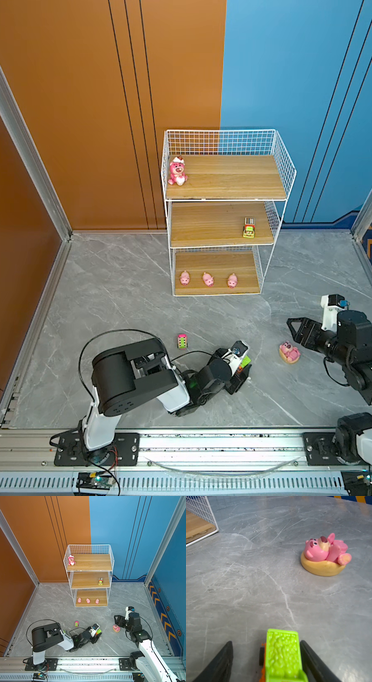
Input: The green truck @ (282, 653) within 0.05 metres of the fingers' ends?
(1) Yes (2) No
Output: 1
